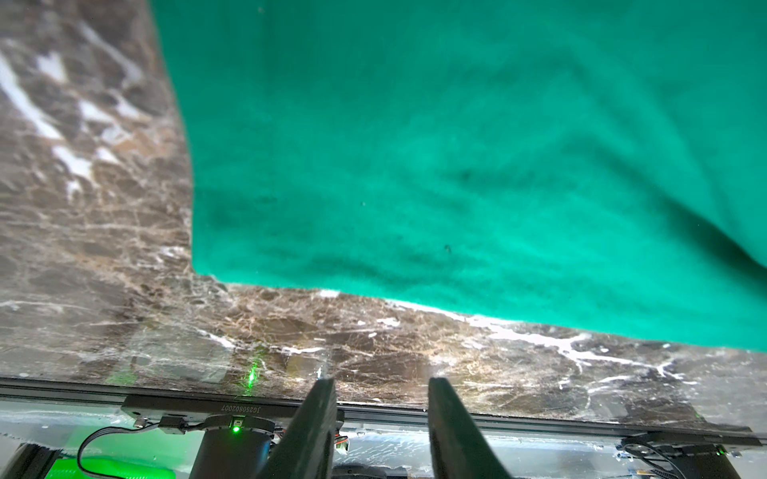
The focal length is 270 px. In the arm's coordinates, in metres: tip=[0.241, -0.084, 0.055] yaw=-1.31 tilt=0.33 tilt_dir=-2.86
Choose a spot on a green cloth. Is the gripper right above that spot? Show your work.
Green cloth: at (501, 158)
Going straight down, the gripper lands at: (380, 292)
Offset right in the picture: about 0.037 m
Offset up in the picture: about 0.062 m
Picture right, in the arm's axes = (cos(yaw), sin(yaw)) = (cos(-1.31), sin(-1.31)) = (0.258, -0.966)
Picture up, in the arm's axes = (-sin(yaw), cos(yaw)) = (0.966, 0.258)
Move = offset right * picture right + offset up * picture up = 0.037 * (0.258, -0.966) + 0.062 * (0.966, 0.258) = (0.069, -0.020) m
New position = tip + move = (0.241, -0.084) + (0.069, -0.020) = (0.310, -0.104) m
Length of the move = sqrt(0.069^2 + (-0.020)^2) = 0.072 m
Lined up (within 0.02 m)? 0.072 >= 0.02, so no
